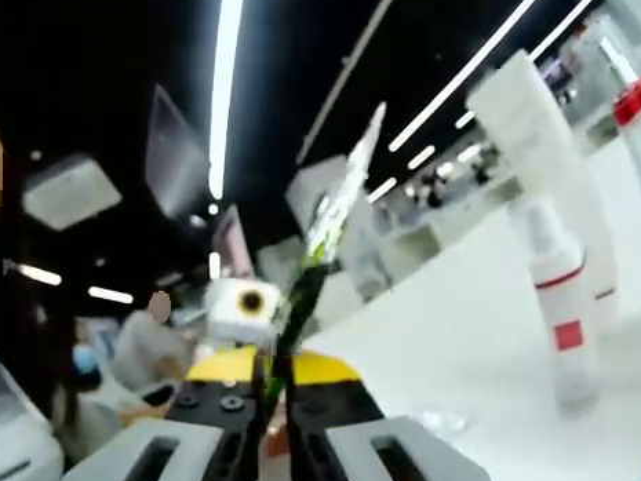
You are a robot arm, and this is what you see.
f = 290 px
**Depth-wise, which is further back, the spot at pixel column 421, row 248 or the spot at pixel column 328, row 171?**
spot at pixel column 328, row 171

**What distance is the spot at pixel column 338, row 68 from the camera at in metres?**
2.90

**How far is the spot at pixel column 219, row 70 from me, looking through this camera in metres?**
1.88

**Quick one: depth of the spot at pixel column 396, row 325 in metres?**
0.44

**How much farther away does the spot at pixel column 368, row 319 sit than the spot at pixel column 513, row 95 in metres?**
0.44

